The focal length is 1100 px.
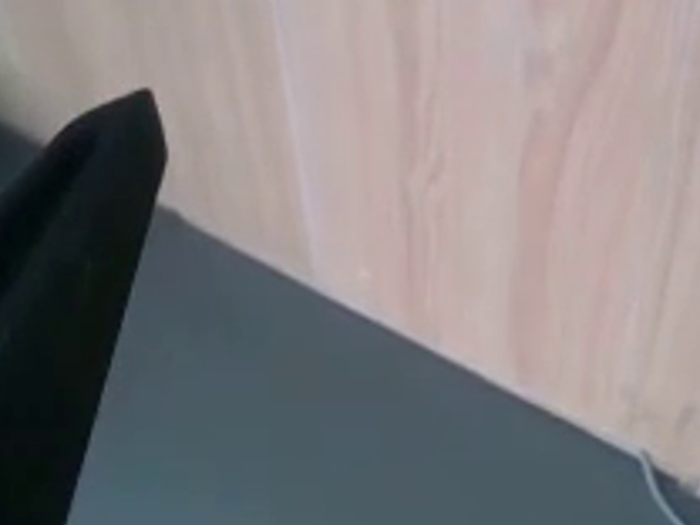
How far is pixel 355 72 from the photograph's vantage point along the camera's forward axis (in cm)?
86.4

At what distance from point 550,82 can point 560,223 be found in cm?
14.1

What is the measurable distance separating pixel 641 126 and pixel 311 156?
14.13 inches

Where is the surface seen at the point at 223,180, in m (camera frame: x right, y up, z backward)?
(-0.123, 0.080, -1.134)

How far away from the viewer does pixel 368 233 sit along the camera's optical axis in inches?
40.96

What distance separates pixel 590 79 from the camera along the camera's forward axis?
711 millimetres

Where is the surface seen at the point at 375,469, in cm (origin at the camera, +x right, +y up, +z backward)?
(2.8, -20.0, -109.3)

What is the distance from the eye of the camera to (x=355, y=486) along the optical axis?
3.557 ft

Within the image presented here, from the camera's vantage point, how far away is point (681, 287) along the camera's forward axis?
809 mm

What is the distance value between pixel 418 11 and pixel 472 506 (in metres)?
0.510

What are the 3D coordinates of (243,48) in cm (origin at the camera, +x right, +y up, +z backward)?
(-8.6, 17.5, -93.1)

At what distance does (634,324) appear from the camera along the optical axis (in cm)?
88.0

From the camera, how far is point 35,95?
124.8 centimetres

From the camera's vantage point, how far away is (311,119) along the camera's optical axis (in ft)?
3.118

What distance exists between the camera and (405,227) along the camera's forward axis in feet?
3.237
